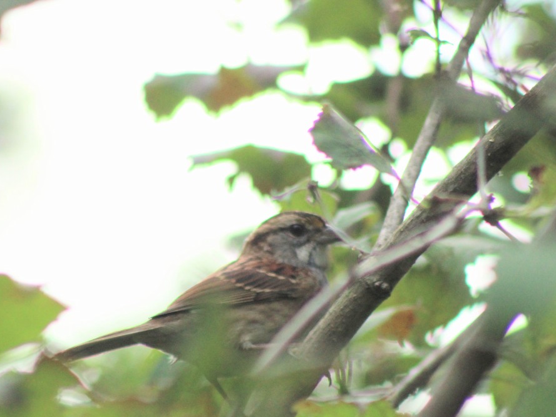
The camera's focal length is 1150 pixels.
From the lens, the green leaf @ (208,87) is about 54 centimetres away.
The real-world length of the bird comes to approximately 15 centimetres.
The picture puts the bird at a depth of 57 centimetres.
